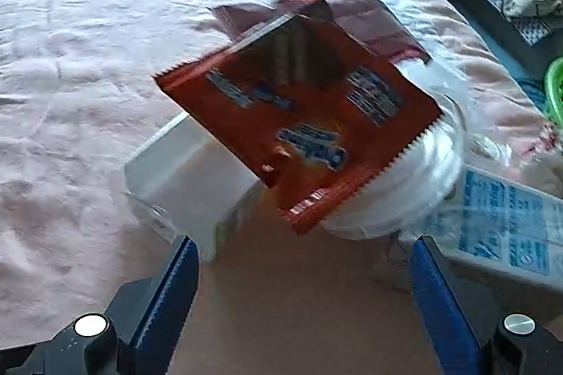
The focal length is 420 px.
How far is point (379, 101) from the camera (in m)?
0.184
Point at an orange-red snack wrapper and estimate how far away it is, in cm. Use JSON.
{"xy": [303, 102], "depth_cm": 19.2}
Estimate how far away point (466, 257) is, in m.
0.174
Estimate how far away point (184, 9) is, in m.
0.354
